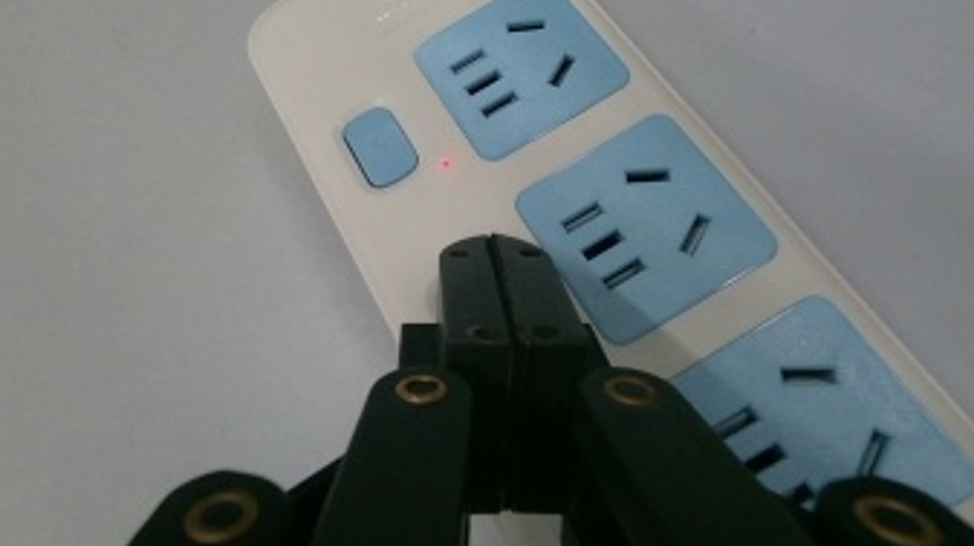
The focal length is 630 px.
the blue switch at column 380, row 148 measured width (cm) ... 1
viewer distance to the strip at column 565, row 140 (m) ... 0.12
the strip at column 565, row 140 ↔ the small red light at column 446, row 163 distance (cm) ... 2
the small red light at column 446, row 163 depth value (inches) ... 5
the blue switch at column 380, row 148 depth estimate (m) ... 0.13
